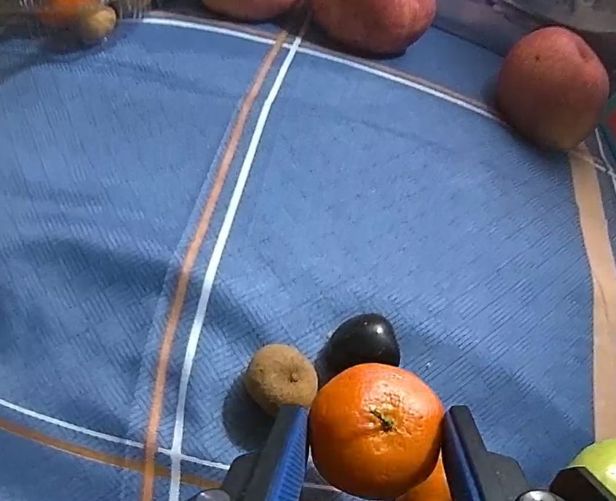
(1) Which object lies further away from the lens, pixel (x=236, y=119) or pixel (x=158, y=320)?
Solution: pixel (x=236, y=119)
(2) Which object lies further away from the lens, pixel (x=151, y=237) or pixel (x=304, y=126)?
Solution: pixel (x=304, y=126)
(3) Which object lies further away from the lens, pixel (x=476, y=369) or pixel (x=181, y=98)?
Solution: pixel (x=181, y=98)
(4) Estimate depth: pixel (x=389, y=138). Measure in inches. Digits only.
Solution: 9.2
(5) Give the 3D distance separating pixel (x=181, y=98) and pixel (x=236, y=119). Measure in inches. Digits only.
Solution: 1.3
